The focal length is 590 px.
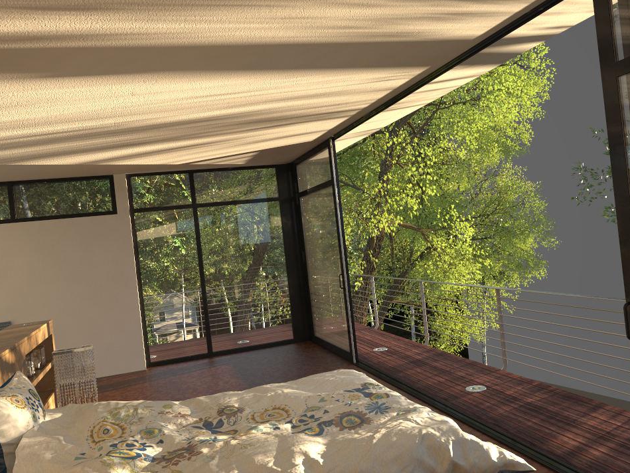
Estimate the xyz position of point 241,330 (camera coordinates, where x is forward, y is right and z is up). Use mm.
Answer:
(8006, -979, -1264)

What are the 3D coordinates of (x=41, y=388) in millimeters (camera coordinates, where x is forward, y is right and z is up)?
(5044, -2257, -1260)

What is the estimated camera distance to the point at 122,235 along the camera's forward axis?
7541mm

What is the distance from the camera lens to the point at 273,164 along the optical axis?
803cm

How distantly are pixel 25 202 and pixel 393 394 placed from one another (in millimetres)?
5961

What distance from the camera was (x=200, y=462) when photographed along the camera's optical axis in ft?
7.50

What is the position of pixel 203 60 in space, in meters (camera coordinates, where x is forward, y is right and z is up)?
(2.50, -0.47, 0.74)

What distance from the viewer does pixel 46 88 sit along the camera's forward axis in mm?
2371

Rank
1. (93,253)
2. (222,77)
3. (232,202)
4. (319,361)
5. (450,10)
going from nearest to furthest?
(450,10), (222,77), (319,361), (93,253), (232,202)

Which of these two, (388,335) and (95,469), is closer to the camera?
(95,469)

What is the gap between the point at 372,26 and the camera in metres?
2.58

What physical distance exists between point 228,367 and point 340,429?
4.64m

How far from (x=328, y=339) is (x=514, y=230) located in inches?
448

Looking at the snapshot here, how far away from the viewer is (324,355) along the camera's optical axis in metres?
7.08

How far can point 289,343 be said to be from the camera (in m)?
8.17

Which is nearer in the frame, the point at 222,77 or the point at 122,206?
the point at 222,77

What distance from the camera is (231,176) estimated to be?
803 cm

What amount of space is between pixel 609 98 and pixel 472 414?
2.61 meters

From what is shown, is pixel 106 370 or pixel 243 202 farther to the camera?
pixel 243 202

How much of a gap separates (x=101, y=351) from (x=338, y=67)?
5561 millimetres

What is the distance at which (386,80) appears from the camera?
3899 millimetres

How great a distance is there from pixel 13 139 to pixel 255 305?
5.26m

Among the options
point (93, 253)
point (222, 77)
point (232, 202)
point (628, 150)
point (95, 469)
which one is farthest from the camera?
point (232, 202)
